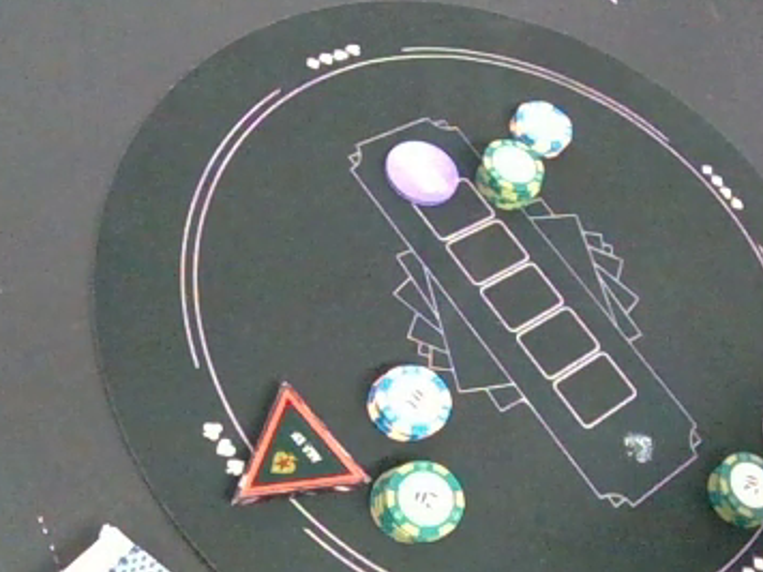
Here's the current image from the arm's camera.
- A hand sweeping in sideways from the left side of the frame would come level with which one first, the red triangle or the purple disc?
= the red triangle
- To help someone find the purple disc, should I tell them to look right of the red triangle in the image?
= yes
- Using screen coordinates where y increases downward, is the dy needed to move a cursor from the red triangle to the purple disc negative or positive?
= negative
